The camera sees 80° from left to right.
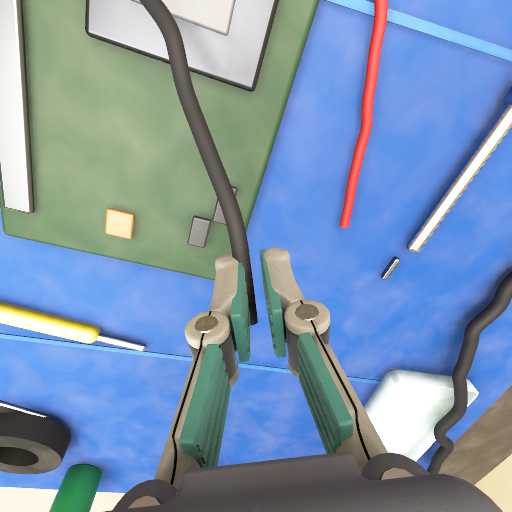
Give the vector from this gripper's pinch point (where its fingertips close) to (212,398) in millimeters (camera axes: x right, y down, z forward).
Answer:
(-12, 24, -53)

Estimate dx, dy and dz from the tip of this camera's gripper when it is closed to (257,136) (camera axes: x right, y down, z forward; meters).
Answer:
(0.001, -0.104, 0.092)

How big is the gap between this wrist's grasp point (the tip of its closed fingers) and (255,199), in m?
0.134

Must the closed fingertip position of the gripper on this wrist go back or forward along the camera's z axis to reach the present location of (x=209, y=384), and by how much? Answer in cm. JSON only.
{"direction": "back", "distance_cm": 5.2}

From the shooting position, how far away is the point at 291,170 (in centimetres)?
25.2

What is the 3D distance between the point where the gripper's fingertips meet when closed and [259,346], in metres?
0.236

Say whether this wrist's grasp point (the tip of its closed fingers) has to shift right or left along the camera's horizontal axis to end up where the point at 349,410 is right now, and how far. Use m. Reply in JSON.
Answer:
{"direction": "right", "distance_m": 0.022}

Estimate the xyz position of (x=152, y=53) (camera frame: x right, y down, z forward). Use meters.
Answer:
(-0.066, -0.129, 0.193)

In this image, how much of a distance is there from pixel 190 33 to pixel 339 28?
9.9 centimetres

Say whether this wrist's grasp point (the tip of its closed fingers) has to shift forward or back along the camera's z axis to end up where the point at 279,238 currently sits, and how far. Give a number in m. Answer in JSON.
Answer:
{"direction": "forward", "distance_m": 0.148}

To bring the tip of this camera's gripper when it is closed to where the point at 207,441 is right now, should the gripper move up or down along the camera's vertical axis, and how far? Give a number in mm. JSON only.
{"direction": "down", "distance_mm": 32}

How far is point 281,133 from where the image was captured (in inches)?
9.32

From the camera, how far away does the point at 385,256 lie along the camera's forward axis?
0.299m

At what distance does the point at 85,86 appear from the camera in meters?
0.206

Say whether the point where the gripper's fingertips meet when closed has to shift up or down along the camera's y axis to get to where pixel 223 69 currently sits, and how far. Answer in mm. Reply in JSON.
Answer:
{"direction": "up", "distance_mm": 137}

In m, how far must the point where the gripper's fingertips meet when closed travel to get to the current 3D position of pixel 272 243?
0.153

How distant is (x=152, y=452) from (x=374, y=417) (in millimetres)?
331

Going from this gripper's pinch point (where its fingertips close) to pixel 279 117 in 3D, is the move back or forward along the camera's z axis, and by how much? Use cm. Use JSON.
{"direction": "forward", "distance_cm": 8.7}

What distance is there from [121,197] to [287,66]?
6.24 inches

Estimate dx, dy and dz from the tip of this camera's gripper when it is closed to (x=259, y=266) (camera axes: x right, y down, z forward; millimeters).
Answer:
(4, -5, 162)
